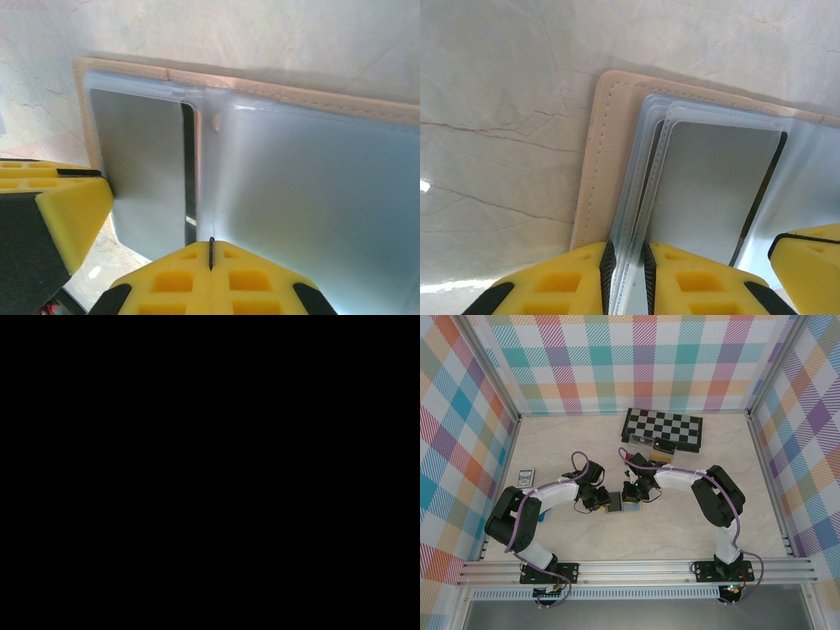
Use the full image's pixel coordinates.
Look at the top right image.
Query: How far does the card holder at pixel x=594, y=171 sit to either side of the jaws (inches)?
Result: 0.4 in to the left
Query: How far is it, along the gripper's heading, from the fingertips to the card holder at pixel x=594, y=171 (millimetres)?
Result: 7 mm
